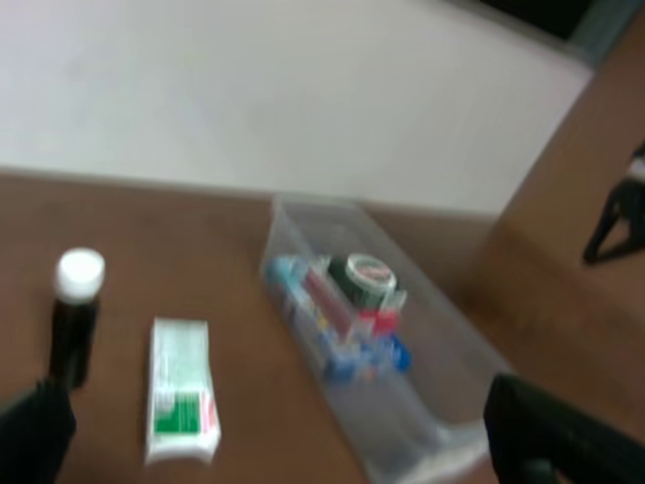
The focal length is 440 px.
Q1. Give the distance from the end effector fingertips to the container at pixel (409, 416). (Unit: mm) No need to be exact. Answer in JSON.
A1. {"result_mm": 263}

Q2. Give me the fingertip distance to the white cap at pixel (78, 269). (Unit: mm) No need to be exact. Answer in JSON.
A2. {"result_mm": 238}

